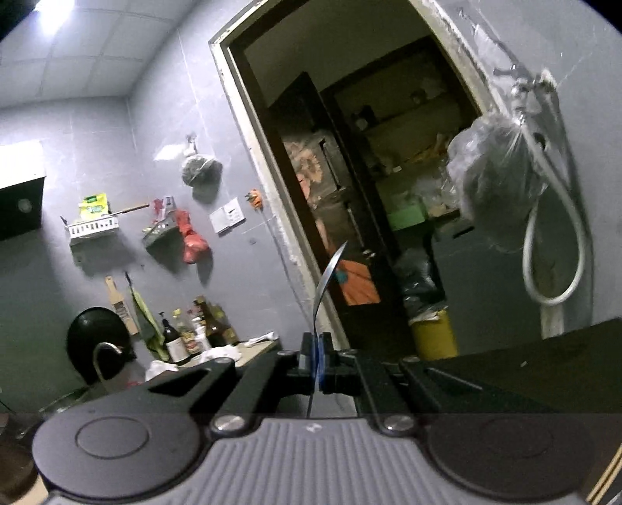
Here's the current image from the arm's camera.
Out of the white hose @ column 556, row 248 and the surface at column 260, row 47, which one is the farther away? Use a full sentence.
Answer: Comparing how far the white hose @ column 556, row 248 and the surface at column 260, row 47 are from the camera, the farther is the surface at column 260, row 47.
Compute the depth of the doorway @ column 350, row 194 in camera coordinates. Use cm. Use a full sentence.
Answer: The z-distance from the camera to the doorway @ column 350, row 194 is 161.4 centimetres.
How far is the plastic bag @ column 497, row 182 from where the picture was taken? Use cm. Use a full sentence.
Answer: The plastic bag @ column 497, row 182 sits 44.8 centimetres from the camera.
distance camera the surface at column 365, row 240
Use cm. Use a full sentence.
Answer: In this image, the depth of the surface at column 365, row 240 is roughly 165.3 centimetres.
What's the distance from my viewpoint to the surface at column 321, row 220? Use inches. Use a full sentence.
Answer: From the lens, the surface at column 321, row 220 is about 70.5 inches away.
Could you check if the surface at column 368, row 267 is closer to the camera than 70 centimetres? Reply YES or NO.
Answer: NO
